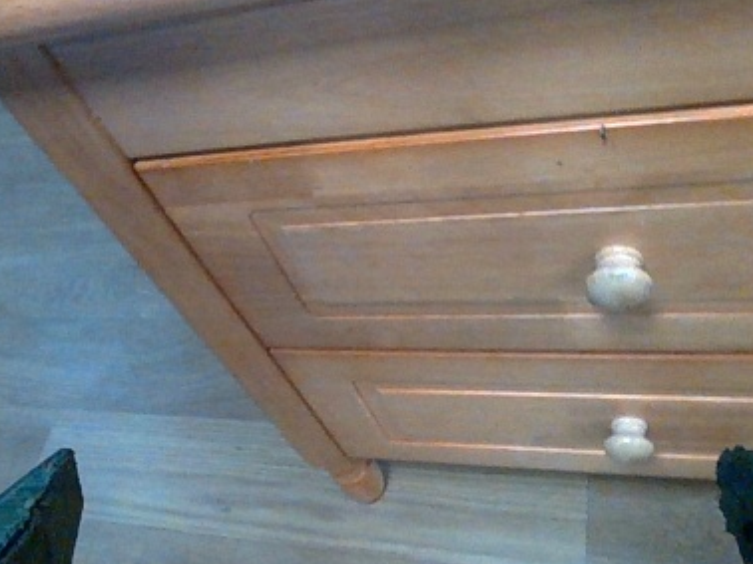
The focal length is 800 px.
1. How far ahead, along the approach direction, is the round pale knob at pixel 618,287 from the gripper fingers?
Roughly 184 mm.
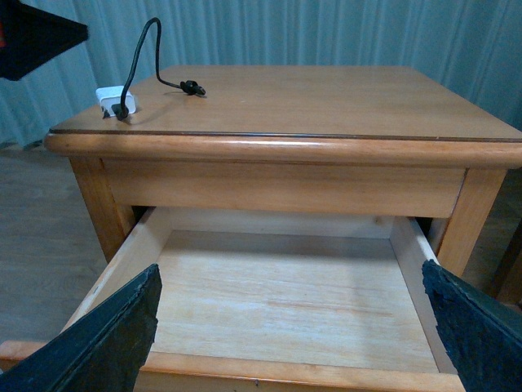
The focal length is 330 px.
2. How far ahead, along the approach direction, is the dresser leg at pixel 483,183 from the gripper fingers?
Roughly 216 mm.
